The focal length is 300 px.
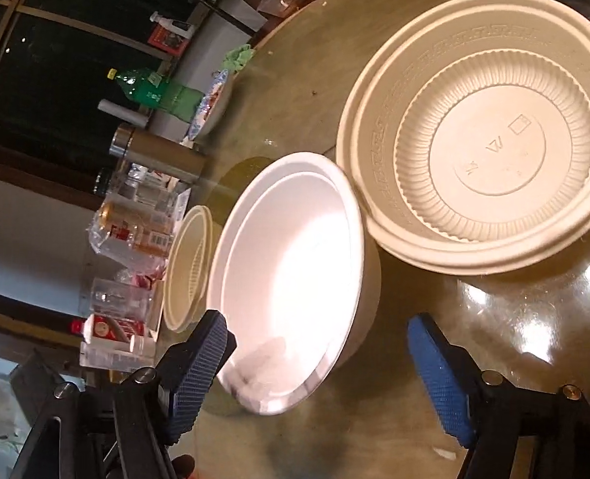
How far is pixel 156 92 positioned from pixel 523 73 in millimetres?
846

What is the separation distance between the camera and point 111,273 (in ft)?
5.61

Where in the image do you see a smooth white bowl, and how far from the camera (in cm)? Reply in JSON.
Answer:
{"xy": [289, 264], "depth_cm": 21.9}

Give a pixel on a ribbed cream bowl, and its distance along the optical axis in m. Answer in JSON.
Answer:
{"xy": [185, 264], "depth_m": 0.385}

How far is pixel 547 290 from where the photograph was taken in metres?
0.12

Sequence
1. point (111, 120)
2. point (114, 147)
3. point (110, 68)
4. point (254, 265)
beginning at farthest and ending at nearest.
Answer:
point (111, 120), point (110, 68), point (114, 147), point (254, 265)

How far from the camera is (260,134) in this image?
0.43 m

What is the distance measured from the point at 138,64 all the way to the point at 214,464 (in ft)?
5.58

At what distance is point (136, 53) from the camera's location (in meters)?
1.22

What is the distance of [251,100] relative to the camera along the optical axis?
0.52m

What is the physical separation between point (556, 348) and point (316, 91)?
0.35m

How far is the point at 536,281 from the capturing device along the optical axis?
0.406 feet

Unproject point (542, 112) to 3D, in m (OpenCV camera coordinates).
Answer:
(0.123, -0.065, 0.105)

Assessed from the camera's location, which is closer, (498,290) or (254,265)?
(498,290)

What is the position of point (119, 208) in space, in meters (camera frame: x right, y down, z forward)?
(-0.359, -0.063, 0.544)

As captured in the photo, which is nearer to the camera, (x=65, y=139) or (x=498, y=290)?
(x=498, y=290)

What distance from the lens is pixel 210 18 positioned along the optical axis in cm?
119.5

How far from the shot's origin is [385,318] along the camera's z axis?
19.8cm

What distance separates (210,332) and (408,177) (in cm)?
12.7
